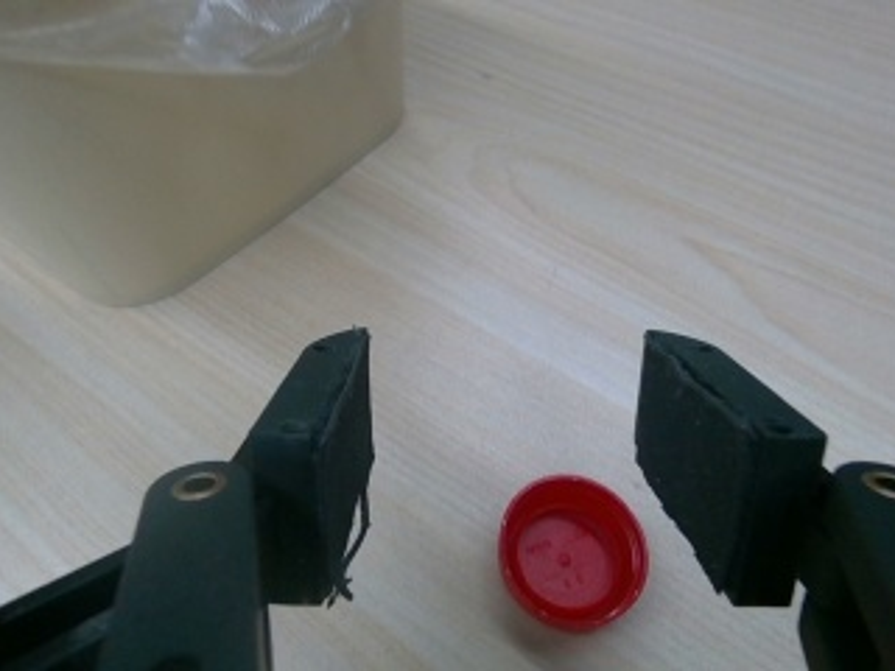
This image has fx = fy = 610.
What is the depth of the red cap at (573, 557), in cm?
12.8
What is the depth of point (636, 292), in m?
0.19
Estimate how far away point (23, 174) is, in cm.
14.3
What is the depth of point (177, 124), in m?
0.15
